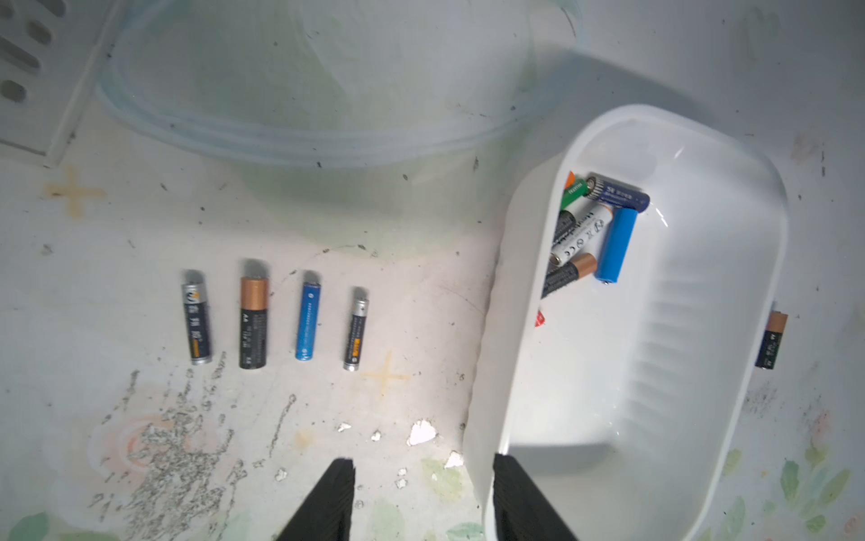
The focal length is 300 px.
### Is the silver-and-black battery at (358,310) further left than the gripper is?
Yes

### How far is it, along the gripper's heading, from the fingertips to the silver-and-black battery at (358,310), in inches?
Approx. 3.8 in

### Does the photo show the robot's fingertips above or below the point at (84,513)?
Above

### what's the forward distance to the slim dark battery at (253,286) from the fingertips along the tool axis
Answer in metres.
Approx. 0.085 m

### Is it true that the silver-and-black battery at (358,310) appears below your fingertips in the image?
No

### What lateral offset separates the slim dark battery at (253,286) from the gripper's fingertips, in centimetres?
Left 9.3 cm

